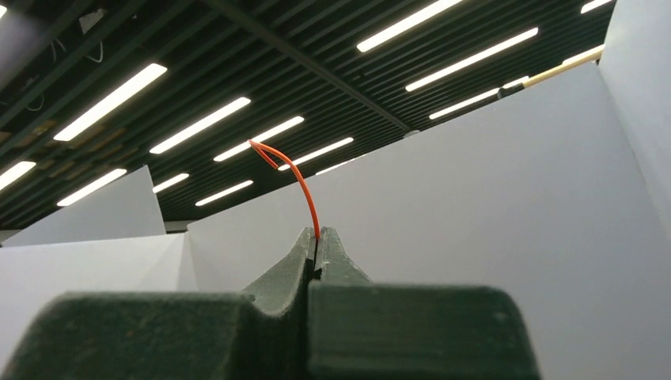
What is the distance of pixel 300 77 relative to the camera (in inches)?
100.60

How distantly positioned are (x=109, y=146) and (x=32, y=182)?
110.1cm

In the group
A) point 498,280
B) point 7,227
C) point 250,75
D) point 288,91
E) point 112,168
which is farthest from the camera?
point 7,227

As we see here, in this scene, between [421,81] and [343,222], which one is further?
[421,81]

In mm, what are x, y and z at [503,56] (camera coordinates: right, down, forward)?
(1506, -1232, 3061)

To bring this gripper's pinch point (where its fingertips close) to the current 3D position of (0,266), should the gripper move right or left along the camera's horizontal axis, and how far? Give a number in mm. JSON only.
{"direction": "left", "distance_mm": 742}

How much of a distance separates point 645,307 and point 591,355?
131mm

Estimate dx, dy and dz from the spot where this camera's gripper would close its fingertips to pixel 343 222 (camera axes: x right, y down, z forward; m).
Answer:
(0.028, 0.058, 0.746)

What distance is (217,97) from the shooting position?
2.478m

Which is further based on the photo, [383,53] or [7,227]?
[7,227]

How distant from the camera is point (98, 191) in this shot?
4.402ft

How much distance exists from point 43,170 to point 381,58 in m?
3.208

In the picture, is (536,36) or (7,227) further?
(7,227)

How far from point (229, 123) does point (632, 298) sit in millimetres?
2915

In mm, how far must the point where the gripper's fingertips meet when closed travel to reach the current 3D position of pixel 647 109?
572

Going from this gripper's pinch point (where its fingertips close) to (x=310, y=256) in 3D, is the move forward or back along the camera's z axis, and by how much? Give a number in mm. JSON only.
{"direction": "back", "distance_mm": 44}

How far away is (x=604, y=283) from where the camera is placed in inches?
25.35

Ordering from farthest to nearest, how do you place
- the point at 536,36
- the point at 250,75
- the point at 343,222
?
the point at 536,36, the point at 250,75, the point at 343,222

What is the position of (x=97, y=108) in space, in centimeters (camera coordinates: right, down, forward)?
(-151.7, -54.4, 215.9)

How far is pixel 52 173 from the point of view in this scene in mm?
3230

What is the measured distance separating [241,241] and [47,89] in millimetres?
1920

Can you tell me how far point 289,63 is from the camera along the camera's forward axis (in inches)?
90.50

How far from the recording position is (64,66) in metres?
1.758

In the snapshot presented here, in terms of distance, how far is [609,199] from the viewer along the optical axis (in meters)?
0.637

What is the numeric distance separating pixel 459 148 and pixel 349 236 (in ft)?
1.128

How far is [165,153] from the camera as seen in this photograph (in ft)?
10.853

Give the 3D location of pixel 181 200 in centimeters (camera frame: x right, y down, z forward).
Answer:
(-211.3, 9.7, 467.5)
